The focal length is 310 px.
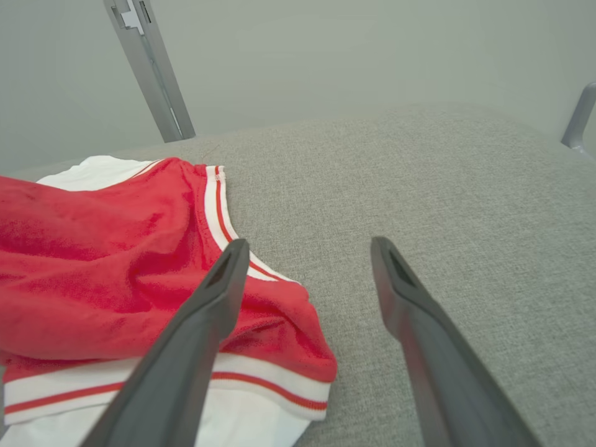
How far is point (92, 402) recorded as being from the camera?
0.141m

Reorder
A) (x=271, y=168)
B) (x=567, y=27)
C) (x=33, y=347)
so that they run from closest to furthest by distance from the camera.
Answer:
(x=33, y=347)
(x=271, y=168)
(x=567, y=27)

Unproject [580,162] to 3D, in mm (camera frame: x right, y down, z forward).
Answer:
(250, -53, 261)

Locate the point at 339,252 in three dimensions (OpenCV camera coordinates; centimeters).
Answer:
(2.8, 1.9, 20.1)

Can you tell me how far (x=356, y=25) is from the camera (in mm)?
581

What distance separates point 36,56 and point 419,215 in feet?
2.377

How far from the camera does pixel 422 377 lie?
0.220ft

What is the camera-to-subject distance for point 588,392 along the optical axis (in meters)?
0.129

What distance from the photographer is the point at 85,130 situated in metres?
0.646

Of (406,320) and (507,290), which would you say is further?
(507,290)

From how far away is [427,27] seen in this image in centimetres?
59.4

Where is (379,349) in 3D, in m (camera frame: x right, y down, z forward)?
(0.041, 0.064, 0.153)

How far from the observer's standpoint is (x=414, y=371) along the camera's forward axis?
71 mm

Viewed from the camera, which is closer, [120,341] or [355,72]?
[120,341]

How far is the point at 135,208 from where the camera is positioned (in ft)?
0.758

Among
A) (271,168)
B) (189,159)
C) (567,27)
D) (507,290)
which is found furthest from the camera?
(567,27)

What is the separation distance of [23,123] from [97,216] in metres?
0.634

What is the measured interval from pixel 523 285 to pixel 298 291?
13.1 centimetres

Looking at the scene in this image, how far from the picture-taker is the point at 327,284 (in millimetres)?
184

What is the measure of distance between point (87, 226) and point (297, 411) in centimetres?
17.2

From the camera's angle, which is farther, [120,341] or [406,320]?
[120,341]

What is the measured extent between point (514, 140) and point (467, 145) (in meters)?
0.052

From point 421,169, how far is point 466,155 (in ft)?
0.170
